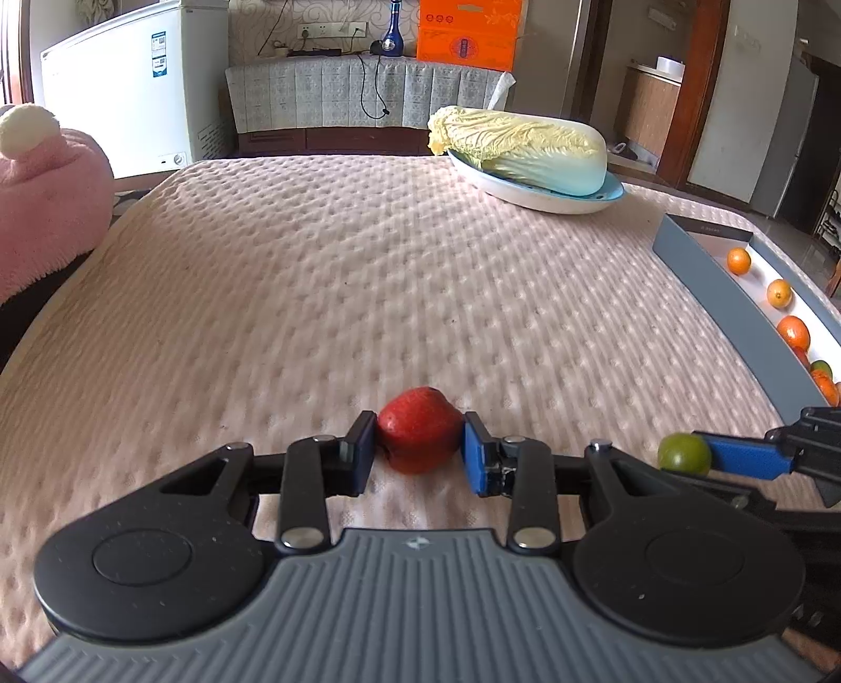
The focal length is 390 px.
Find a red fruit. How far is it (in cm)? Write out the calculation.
Pixel: (418, 437)
Edge pixels: (384, 450), (458, 410)
Size in the image = √((458 - 384)² + (450 - 410)²) = 84 px
Physical size ≈ 3.1 cm
Distance from the camera = focal length × physical size / size in the image = 390 × 3.1 / 84 = 14.4 cm
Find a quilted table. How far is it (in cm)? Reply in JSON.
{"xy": [368, 273], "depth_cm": 26.1}
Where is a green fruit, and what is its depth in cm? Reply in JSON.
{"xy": [684, 453], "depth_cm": 13.8}
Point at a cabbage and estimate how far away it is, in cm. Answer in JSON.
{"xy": [521, 147], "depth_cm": 36.0}
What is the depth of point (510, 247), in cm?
30.5
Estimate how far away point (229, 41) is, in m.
1.428
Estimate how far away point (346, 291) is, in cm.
24.6
